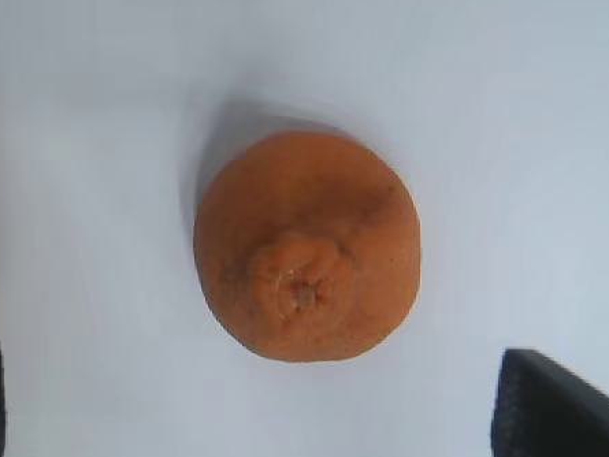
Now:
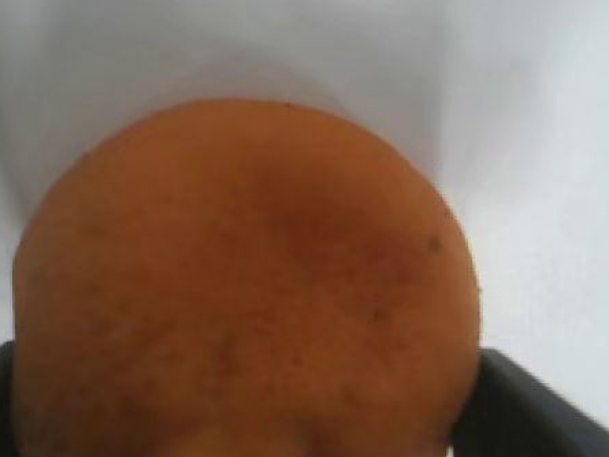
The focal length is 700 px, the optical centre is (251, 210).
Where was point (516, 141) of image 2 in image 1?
[435, 153]
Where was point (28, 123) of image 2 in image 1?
[208, 141]
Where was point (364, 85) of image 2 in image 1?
[363, 124]
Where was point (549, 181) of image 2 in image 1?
[453, 173]
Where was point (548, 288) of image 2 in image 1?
[460, 233]
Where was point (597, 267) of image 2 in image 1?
[483, 221]
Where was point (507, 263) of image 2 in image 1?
[437, 218]
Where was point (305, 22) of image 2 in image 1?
[337, 96]
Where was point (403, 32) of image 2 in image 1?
[380, 100]
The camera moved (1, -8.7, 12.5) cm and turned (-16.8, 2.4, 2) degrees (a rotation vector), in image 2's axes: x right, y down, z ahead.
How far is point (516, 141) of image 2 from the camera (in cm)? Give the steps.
Match in image 1: (435, 153)
Lens distortion: small
Corrected for the turn = (435, 153) rotated by (16.8, -2.4, -2) degrees = (410, -70)
Disparity in y = -70 - 141 = -211 px
Pixels from centre = -70 - 210 = -280 px
Depth = (focal length * move down - pixels from centre * move ahead) / disparity = (700 * (-8.7) - (-280) * 12.5) / (-211) = (-6090 - (-3500)) / (-211) = -2590 / (-211) = 12.3 cm
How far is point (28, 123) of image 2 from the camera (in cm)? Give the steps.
Match in image 1: (208, 141)
Lens distortion: small
Corrected for the turn = (208, 141) rotated by (16.8, -2.4, -2) degrees = (167, -77)
Disparity in y = -77 - 123 = -200 px
Pixels from centre = -77 - 210 = -287 px
Depth = (focal length * move down - pixels from centre * move ahead) / disparity = (700 * (-8.7) - (-287) * 12.5) / (-200) = (-6090 - (-3587.5)) / (-200) = -2502.5 / (-200) = 12.5 cm
